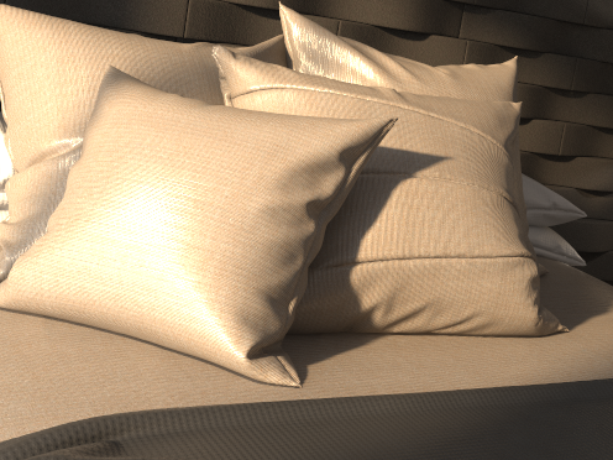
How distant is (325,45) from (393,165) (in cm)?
49

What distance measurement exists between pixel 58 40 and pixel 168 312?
2.16 ft

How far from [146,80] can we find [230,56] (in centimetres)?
15

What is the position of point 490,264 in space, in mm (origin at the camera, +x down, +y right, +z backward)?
(59, 312, -1840)

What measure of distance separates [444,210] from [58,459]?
846 millimetres

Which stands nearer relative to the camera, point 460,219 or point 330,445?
point 330,445

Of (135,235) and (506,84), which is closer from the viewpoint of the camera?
(135,235)

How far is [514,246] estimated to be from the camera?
188cm

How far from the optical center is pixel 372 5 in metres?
2.83

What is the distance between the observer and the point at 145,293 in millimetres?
1595

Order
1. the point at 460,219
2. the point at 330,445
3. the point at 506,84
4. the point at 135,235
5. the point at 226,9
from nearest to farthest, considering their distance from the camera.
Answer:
the point at 330,445 < the point at 135,235 < the point at 460,219 < the point at 506,84 < the point at 226,9

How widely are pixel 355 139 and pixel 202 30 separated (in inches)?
41.3

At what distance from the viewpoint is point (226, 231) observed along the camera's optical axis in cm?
160

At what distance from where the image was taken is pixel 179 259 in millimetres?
1586

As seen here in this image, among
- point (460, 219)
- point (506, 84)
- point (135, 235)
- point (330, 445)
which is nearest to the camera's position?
point (330, 445)

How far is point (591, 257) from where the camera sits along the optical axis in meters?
3.41

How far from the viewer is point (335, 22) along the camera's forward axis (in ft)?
9.10

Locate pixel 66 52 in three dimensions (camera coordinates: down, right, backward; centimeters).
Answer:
(-31, -42, -198)

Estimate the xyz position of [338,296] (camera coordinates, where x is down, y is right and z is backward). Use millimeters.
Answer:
(105, 52, -1763)

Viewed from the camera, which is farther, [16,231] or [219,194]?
[16,231]

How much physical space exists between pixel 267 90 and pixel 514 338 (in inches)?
24.5

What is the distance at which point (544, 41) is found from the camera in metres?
3.08

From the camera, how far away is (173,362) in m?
1.61
